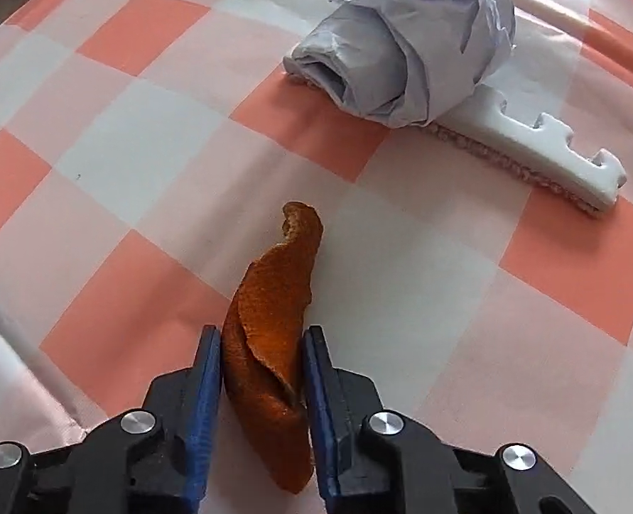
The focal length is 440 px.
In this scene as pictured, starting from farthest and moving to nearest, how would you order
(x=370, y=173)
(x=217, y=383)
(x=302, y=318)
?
(x=370, y=173) > (x=302, y=318) > (x=217, y=383)

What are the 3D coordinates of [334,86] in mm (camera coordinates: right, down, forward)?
(6, -52, 127)

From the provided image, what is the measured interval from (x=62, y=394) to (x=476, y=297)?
0.141 m

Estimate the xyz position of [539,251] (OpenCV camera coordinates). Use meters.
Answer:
(0.077, -0.001, 0.137)

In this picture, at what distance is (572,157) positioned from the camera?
13.7 centimetres

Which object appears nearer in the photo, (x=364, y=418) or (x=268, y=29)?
(x=364, y=418)

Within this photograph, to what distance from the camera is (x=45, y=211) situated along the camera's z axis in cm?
15.3

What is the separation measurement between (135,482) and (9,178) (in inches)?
6.42

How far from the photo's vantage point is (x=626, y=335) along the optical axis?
122 mm

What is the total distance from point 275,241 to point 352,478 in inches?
3.44

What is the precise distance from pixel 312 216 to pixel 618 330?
11.4cm

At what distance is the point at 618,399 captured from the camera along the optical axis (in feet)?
0.377

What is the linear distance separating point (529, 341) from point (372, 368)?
5.1 cm

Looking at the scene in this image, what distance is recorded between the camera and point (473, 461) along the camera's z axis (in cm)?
7.9

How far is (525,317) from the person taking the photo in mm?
129

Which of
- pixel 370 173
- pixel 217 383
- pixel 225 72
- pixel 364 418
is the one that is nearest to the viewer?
pixel 364 418

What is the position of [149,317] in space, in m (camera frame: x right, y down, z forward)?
(-0.055, 0.021, 0.136)

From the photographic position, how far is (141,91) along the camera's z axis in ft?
0.570

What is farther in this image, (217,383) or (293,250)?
(293,250)

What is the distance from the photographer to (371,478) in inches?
2.87

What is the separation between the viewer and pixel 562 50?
15.9 centimetres

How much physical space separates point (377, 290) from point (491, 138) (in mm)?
68

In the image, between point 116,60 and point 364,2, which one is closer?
point 364,2
